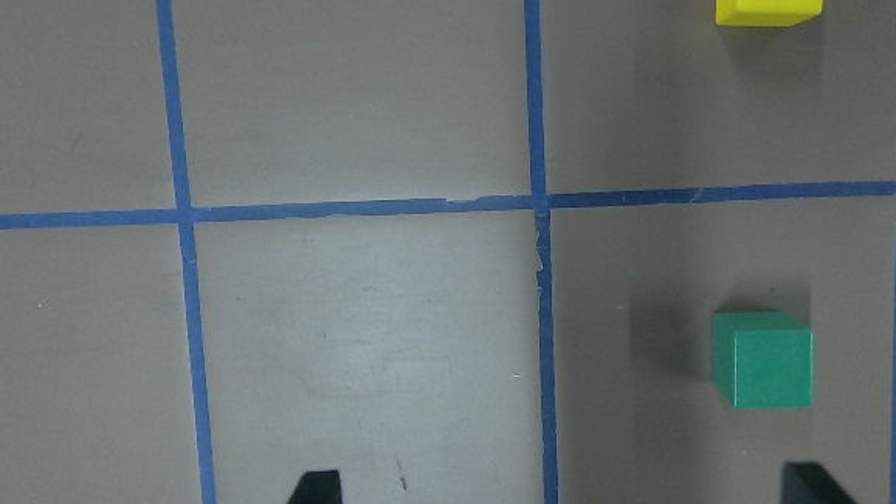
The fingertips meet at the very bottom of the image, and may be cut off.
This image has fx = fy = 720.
Operator: How far is the green cube @ column 763, row 349 from the end of the gripper fingers? (in cm) Format: JSON
Robot: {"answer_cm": 32.0}
